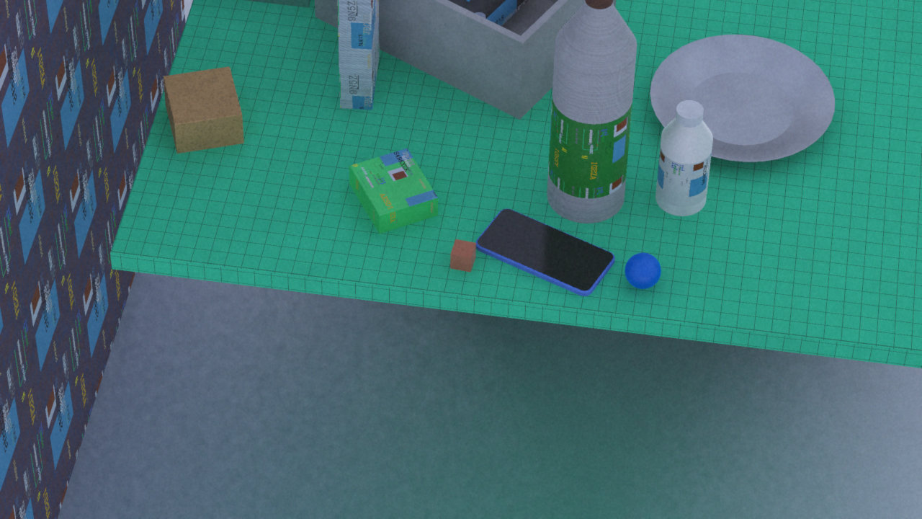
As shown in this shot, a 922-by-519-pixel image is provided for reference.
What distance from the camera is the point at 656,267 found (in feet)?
9.89

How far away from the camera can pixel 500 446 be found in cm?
391.6

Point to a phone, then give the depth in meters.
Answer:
[545,251], 3.063 meters

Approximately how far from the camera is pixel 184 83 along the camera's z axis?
125.33 inches

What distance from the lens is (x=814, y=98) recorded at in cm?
323.0

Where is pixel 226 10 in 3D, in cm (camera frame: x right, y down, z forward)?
(-28.3, -30.1, 334.0)

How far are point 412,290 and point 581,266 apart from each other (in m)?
0.19

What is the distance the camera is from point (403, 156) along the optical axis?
3131mm

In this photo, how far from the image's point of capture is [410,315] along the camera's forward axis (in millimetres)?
4084

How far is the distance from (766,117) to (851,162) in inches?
4.55

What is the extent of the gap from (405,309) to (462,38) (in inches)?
37.92

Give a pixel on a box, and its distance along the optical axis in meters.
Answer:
[393,190], 3.094 meters

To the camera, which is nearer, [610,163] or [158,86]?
[610,163]

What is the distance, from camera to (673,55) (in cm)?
326.5

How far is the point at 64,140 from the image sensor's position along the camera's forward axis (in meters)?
3.60

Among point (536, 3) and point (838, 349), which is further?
point (536, 3)

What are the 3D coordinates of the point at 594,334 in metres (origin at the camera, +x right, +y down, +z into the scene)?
(0.196, 0.111, 4.063)

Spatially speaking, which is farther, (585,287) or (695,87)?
(695,87)

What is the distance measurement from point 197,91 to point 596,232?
48.9 cm
